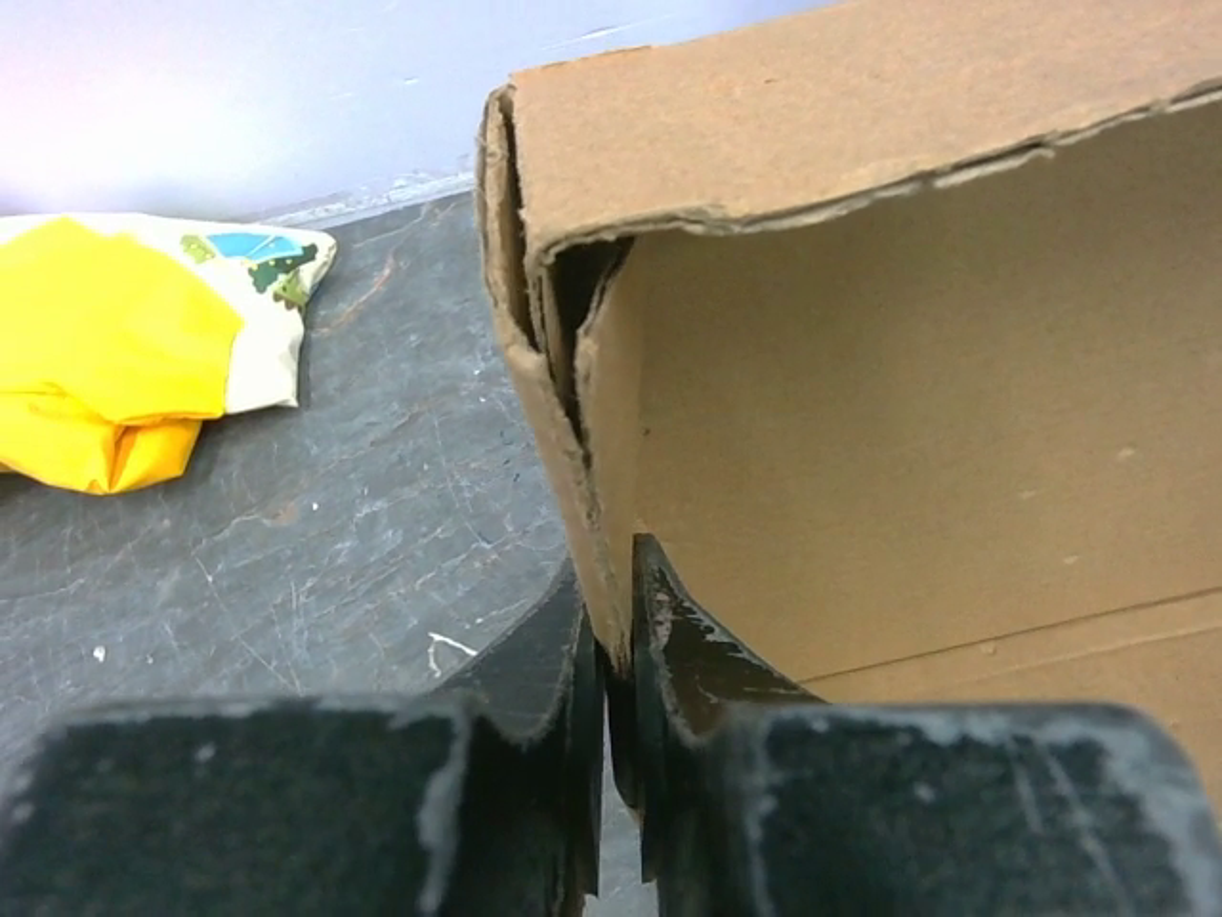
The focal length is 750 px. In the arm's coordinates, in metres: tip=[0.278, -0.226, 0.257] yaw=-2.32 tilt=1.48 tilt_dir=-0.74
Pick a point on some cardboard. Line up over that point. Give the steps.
Cardboard: pixel (854, 277)
Spot straight below the gripper: (610, 553)
Gap right in the picture ~ 0.055 m
Gap up in the picture ~ 0.055 m
Picture right, in the arm's axes = (cos(yaw), sin(yaw)) = (cos(-2.32), sin(-2.32)) = (-0.681, -0.732)
Picture up, in the arm's axes = (-sin(yaw), cos(yaw)) = (0.732, -0.681)
Move = gap right * picture right + gap up * picture up = 0.055 * (-0.681, -0.732) + 0.055 * (0.732, -0.681) = (0.003, -0.078) m
New position = tip + move = (0.278, -0.226) + (0.003, -0.078) = (0.281, -0.304) m
Length of the move = sqrt(0.003**2 + (-0.078)**2) = 0.078 m
Lined up already (within 0.02 m)? 0.078 >= 0.02, so no
